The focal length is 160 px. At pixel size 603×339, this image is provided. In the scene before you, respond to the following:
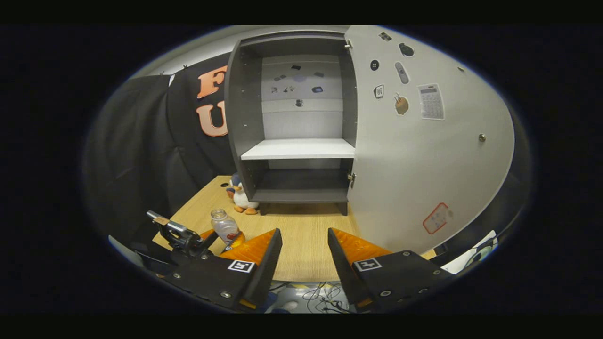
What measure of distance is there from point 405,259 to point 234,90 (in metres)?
0.563

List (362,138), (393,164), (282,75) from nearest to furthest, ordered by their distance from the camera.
(393,164) → (362,138) → (282,75)

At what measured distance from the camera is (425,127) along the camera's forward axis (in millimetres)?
125

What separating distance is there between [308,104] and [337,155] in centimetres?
35.1

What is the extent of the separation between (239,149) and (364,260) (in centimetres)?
50.5

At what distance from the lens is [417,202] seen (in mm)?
161

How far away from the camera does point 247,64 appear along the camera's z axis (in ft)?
1.250

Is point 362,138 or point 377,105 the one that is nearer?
point 377,105

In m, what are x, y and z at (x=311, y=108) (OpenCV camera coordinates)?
(0.043, -0.335, 0.624)

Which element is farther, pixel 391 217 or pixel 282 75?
pixel 282 75

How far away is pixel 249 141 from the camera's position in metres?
0.562

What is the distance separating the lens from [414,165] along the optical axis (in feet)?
0.546

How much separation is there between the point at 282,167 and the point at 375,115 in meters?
0.626

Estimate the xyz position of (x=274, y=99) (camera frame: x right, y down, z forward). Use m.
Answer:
(-0.129, -0.388, 0.604)

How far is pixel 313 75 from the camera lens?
1.730 feet

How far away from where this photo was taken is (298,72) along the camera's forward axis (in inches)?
20.45

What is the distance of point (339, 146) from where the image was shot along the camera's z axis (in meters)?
0.538

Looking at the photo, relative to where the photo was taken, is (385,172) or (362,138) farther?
(362,138)

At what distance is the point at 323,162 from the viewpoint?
0.809 meters

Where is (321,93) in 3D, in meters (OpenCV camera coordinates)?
(0.086, -0.403, 0.580)

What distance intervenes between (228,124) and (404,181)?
1.611 ft

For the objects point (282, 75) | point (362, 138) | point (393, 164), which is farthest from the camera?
point (282, 75)

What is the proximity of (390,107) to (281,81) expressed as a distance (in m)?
0.547
